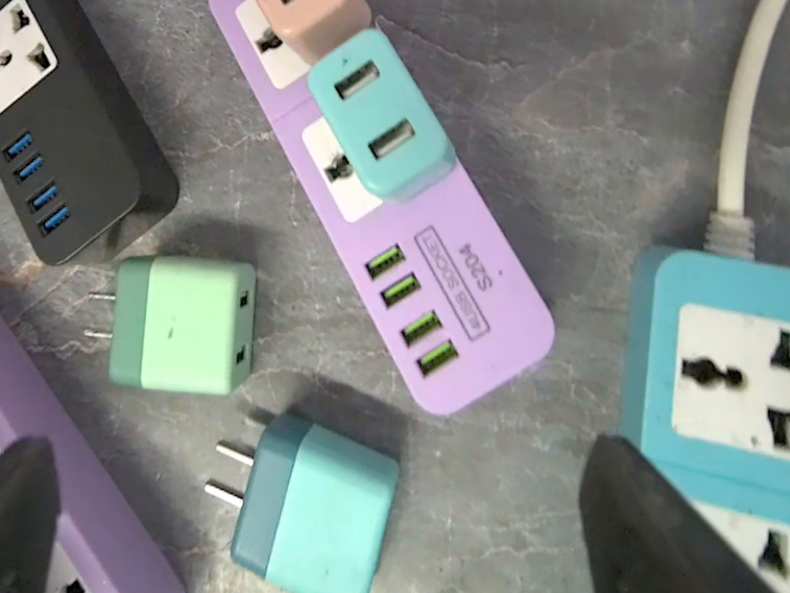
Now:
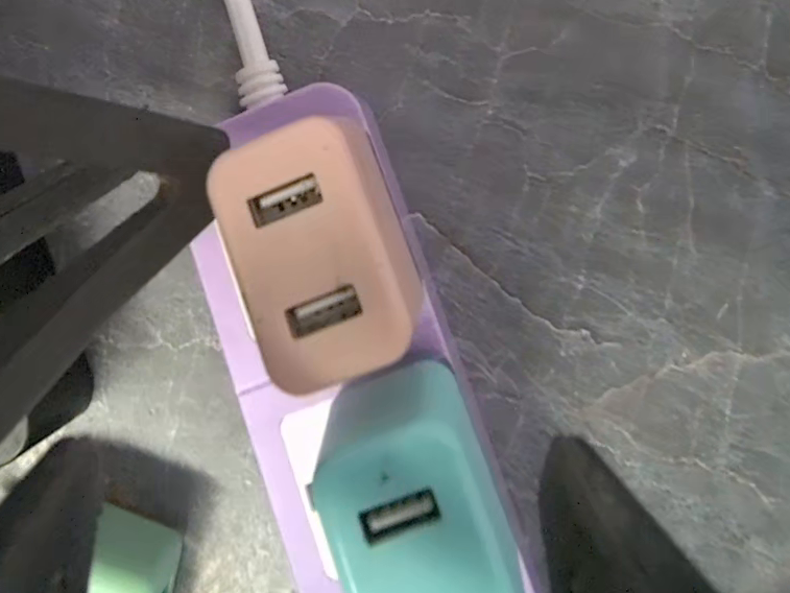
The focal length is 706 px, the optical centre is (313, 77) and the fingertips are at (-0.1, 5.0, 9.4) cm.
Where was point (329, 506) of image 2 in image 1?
[317, 90]
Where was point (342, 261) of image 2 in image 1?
out of view
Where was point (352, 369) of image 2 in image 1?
[319, 12]
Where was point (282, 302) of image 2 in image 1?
out of view
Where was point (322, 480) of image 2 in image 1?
[312, 78]
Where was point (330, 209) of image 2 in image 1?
out of view
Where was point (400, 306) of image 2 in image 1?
out of view
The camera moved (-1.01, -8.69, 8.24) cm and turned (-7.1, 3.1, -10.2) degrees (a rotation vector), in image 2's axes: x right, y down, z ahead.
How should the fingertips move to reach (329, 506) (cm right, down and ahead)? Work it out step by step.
In image 1: (317, 90)
Lens distortion: small
Without the rotation = (317, 90) rotated by (7.1, -3.1, 10.2) degrees = (284, 0)
Parallax in y = 0 − 506 = -506 px
Pixels from centre = 0 − 77 = -77 px
Depth = (focal length × move down − pixels from centre × move ahead) / parallax = (706 × (-8.69) − (-77) × 8.24) / (-506) = (-6135.14 − (-634.48)) / (-506) = -5500.66 / (-506) = 10.9 cm
Right of the camera ≈ 0.2 cm
Down from the camera ≈ 6.2 cm
Offset = (right, down, depth) − fingertips = (0.2, 6.2, 10.9) − (-0.1, 5.0, 9.4) = (0.3, 1.2, 1.5) cm
If I closed now, would that point be between the fingertips? maybe
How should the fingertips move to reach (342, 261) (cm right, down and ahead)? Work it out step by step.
In image 1: out of view, so can't triangulate
Depth ≈ 11.6 cm
Right of the camera ≈ 0.5 cm
Down from the camera ≈ 2.8 cm
Offset = (right, down, depth) − fingertips = (0.5, 2.8, 11.6) − (-0.1, 5.0, 9.4) = (0.6, -2.2, 2.2) cm
If I closed now, would that point be between the fingertips? no
